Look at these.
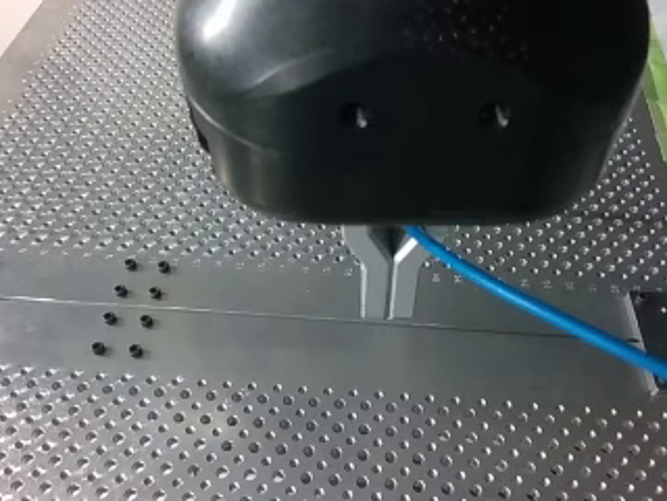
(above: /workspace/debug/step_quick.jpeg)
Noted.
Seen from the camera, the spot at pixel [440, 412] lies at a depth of 48.6 cm.
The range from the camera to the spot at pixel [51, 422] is 47.4 cm.
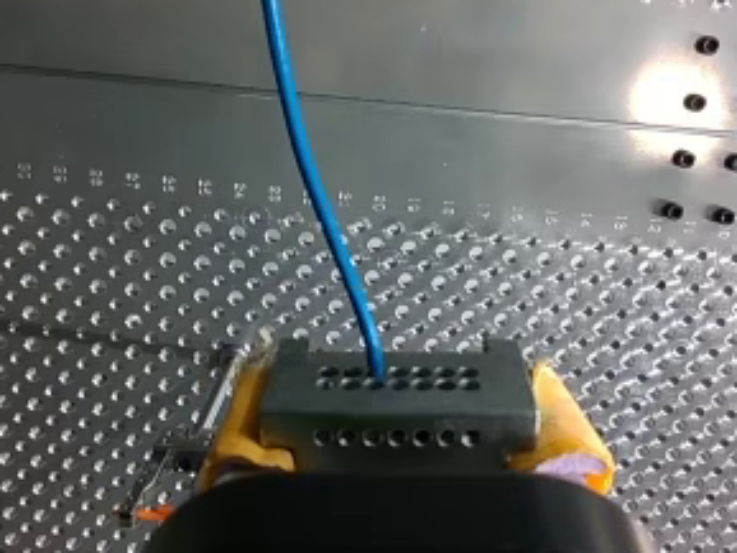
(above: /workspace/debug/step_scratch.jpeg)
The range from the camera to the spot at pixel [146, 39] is 41.6 cm.
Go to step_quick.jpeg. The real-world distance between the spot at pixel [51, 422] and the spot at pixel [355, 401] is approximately 22.8 cm.
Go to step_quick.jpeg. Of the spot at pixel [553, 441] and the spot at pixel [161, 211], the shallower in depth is the spot at pixel [553, 441].
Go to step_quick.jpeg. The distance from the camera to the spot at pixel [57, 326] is 53.2 cm.
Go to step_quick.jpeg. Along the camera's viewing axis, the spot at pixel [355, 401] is 48.8 cm out.
